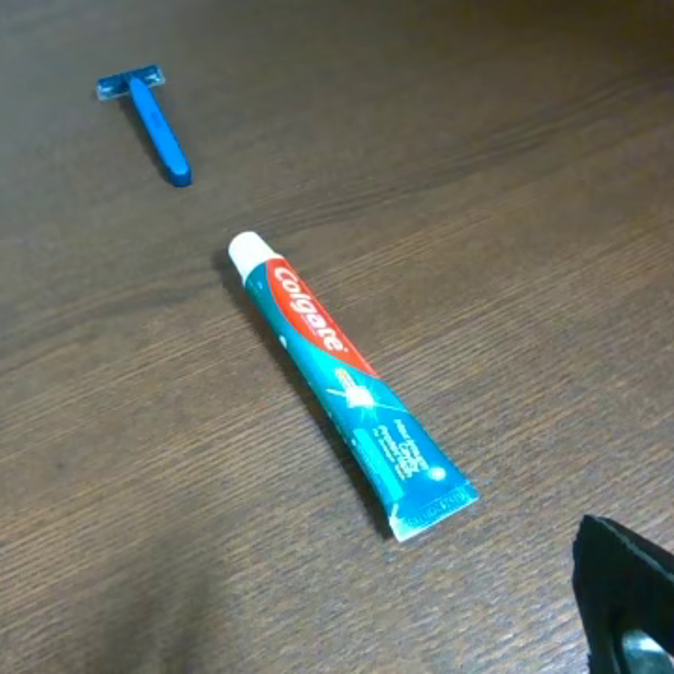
<question>how much do we shift the wrist sideways to center the fingers on the toothpaste tube at pixel (422, 485)
Report lengths in centimeters. Tell me briefly.</question>
<answer>Something like 6.0 cm right.</answer>
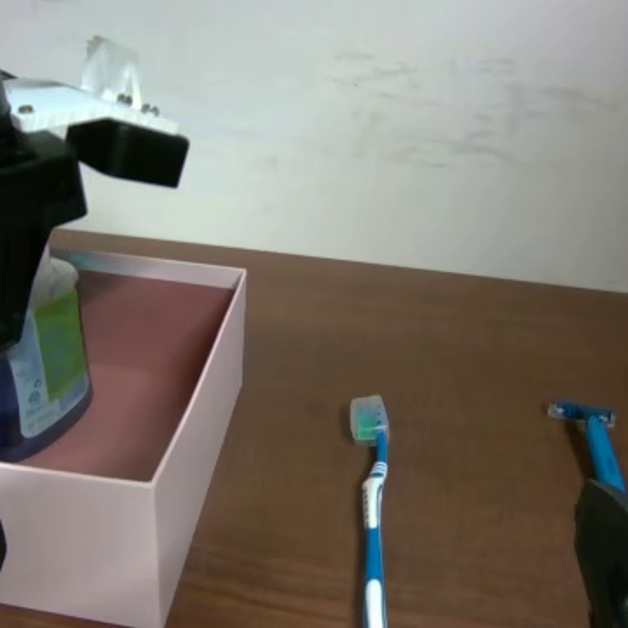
<question>how much do we shift the wrist sideways to center the fingers on the toothbrush at pixel (368, 409)
Report lengths in centimeters. Tell me briefly.</question>
<answer>Something like 6.2 cm right.</answer>
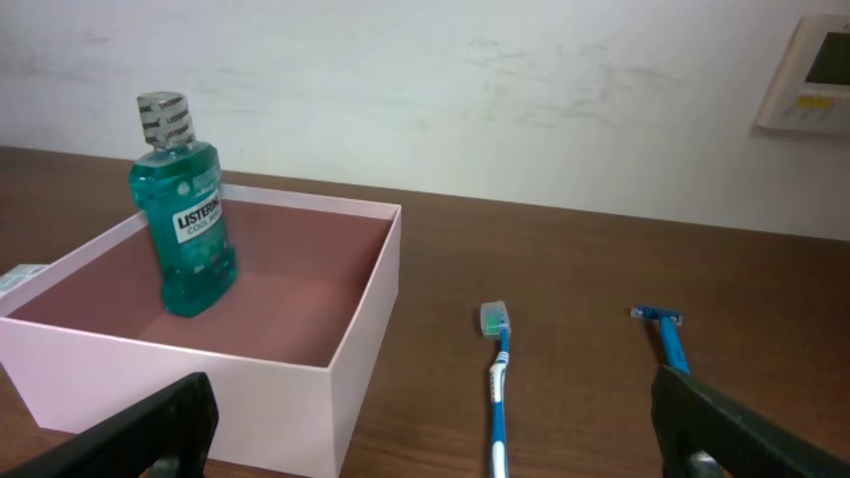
<question>how much do we shift the wrist sideways to center the fingers on the teal mouthwash bottle at pixel (175, 174)
Report lengths in centimeters. Tell me briefly.</question>
<answer>Something like 17.7 cm left.</answer>
